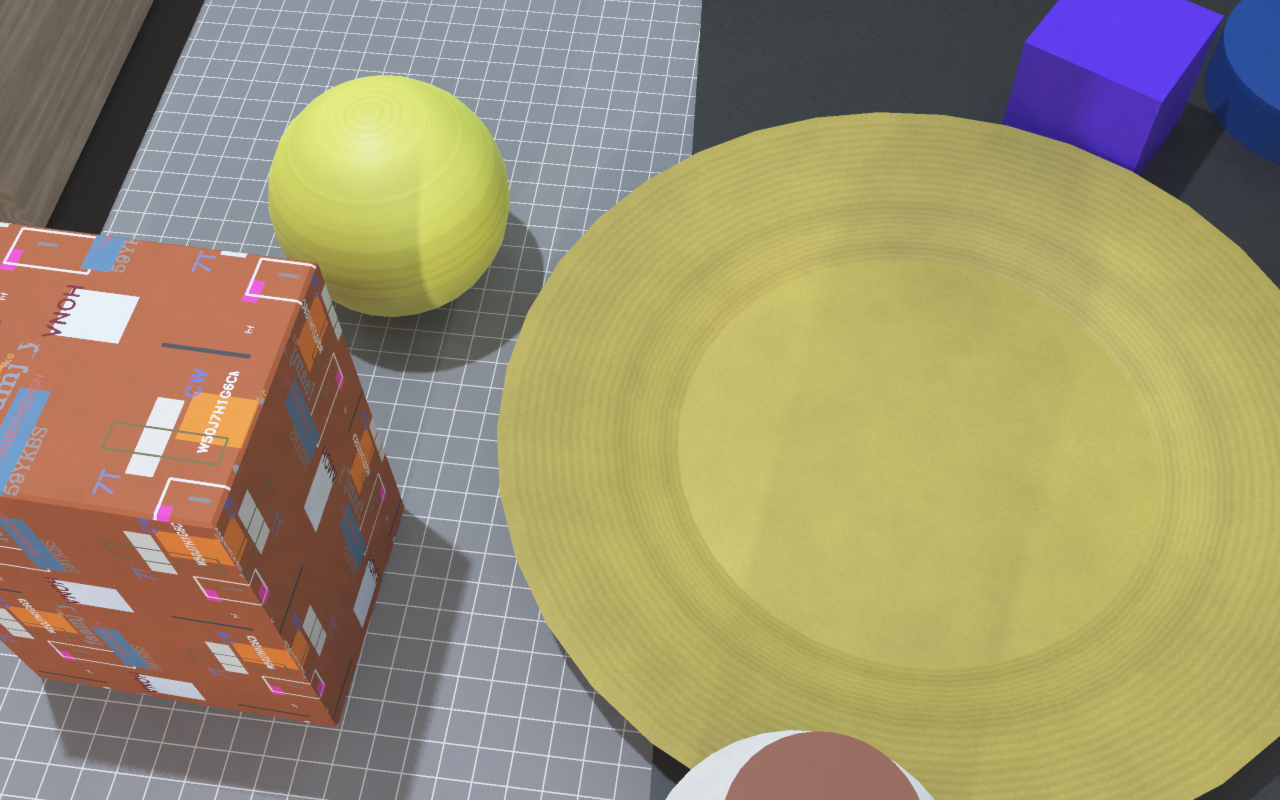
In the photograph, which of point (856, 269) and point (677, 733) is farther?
point (856, 269)

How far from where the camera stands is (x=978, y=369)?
15.00 inches

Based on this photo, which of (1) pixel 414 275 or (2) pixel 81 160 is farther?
(2) pixel 81 160

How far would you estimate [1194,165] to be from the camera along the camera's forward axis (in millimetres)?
425

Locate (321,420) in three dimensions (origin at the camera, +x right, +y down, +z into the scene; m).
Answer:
(-0.069, 0.004, 0.295)

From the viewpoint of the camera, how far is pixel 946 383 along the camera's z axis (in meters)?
0.38

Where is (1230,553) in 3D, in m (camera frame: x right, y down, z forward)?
(0.147, 0.038, 0.342)

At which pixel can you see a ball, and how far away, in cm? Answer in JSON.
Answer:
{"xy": [390, 194], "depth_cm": 35.2}

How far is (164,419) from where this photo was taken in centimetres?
26.0

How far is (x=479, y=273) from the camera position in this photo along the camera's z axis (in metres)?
0.38

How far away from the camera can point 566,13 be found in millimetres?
473

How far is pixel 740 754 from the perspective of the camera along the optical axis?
23.5cm

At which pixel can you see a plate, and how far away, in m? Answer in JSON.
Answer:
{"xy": [911, 461], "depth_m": 0.366}

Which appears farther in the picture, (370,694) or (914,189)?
(914,189)

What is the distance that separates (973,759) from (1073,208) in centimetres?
17.1

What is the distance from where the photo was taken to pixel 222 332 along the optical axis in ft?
0.89

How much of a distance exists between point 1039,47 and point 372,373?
0.21 metres

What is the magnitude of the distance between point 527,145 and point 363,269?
9.9 cm

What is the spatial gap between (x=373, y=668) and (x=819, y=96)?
0.759 feet
